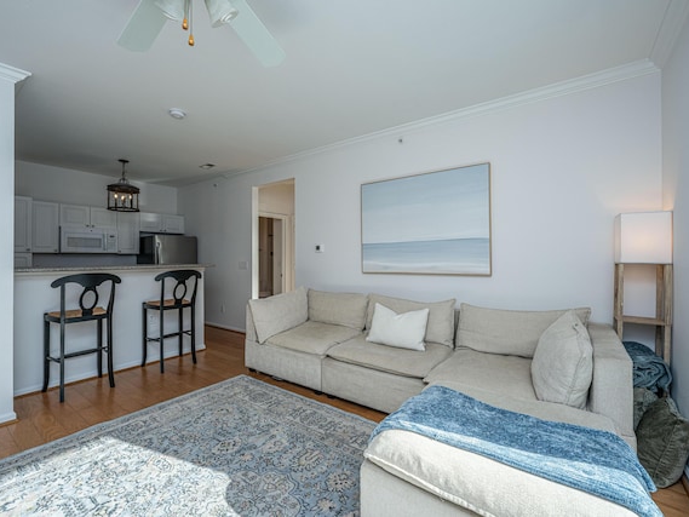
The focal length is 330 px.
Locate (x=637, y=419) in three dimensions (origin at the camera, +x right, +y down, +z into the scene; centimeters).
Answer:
(171, 95, 201)

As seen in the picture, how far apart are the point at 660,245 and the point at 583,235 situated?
0.51 meters

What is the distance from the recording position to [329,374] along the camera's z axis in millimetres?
2815

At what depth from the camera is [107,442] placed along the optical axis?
2.09m

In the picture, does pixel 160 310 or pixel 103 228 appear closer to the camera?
pixel 160 310

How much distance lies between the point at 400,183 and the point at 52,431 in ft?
11.5

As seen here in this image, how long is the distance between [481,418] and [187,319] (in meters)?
3.64

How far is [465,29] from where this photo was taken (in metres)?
2.02

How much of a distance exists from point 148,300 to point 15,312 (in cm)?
112

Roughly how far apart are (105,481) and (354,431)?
144 cm

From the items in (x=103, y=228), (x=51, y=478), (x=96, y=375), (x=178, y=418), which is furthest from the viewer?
(x=103, y=228)

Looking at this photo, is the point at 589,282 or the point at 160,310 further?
the point at 160,310

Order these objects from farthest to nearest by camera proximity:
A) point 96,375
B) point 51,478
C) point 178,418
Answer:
point 96,375, point 178,418, point 51,478

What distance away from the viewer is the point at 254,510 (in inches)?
61.9

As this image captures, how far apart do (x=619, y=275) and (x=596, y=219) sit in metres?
0.50

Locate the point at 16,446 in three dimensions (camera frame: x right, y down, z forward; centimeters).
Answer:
(-209, 119, 205)

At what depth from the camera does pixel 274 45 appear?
1.76 m

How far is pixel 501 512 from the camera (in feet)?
3.29

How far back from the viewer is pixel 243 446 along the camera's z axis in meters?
2.09

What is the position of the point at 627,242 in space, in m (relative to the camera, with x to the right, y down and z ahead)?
(1.86, -0.10, 2.25)

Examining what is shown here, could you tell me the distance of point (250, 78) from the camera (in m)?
2.50

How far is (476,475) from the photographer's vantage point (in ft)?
3.56

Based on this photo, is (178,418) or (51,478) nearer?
(51,478)
